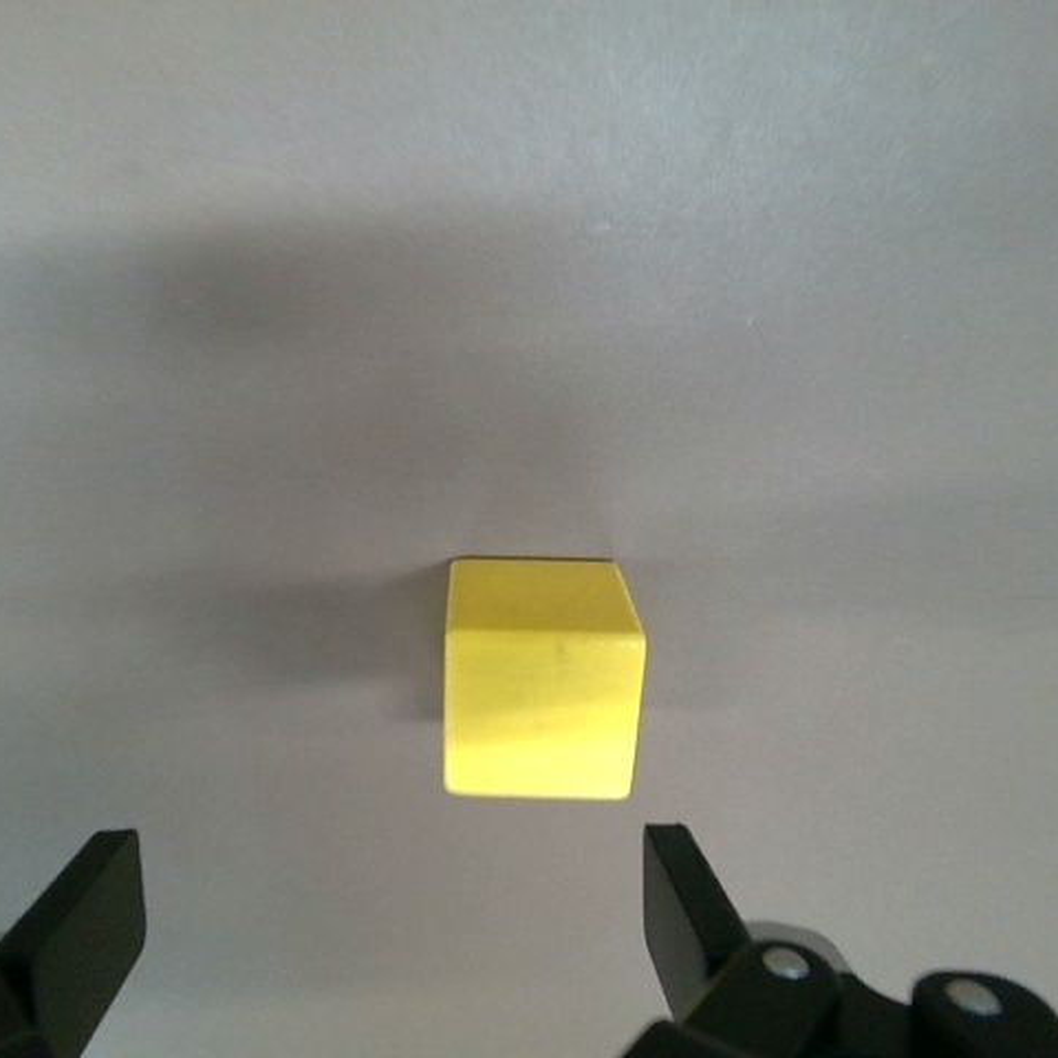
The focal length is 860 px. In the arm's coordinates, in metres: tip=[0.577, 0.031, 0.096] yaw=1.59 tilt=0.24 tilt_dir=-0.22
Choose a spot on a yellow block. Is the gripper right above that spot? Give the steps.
Yellow block: at (545, 640)
Where the gripper would land: (429, 619)
Error right in the image ≈ 0.031 m
Error up in the image ≈ 0.017 m, after correcting for the viewing angle (in raw pixels, the point is below the landing spot)
Image right, in the arm's axes = (cos(yaw), sin(yaw)) = (cos(1.59), sin(1.59)) = (-0.019, 1.000)
Image up, in the arm's axes = (-sin(yaw), cos(yaw)) = (-1.000, -0.019)
Move = error right × image right + error up × image up = 0.031 × (-0.019, 1.000) + 0.017 × (-1.000, -0.019) = (-0.018, 0.031) m
Goal = tip + move = (0.577, 0.031) + (-0.018, 0.031) = (0.559, 0.062) m
Length of the move = √((-0.018)² + 0.031²) = 0.036 m
Lined up (within 0.02 m)? 0.036 ≥ 0.02, so no
